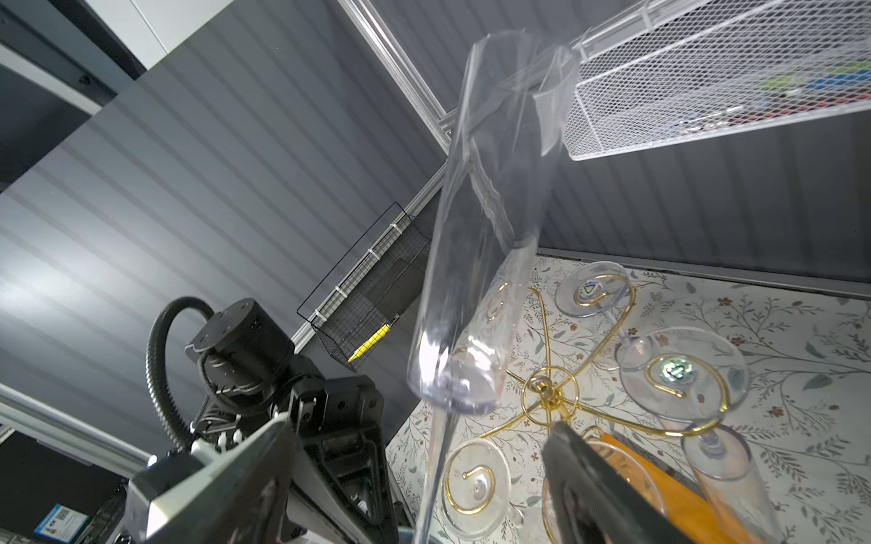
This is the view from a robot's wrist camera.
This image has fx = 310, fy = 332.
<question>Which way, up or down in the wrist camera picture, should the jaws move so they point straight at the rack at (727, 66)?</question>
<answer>Up.</answer>
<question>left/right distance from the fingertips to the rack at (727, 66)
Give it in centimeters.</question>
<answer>Right: 30.9 cm.</answer>
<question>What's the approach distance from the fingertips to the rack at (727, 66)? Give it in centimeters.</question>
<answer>Around 28.7 cm.</answer>
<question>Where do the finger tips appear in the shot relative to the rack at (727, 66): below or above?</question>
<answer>Below.</answer>
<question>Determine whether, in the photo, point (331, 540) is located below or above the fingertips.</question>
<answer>Below.</answer>
